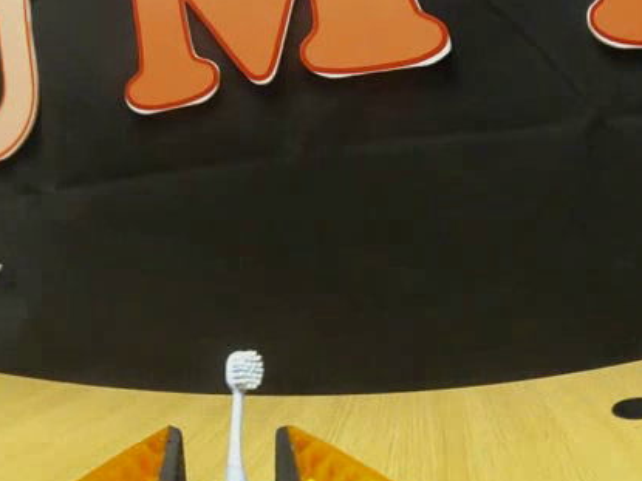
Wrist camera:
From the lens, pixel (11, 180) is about 0.605 metres away.
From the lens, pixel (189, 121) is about 0.530 metres away.
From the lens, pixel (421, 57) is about 0.462 metres away.
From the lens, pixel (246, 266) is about 0.561 metres away.
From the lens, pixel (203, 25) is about 0.491 metres away.
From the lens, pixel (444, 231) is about 0.508 metres away.
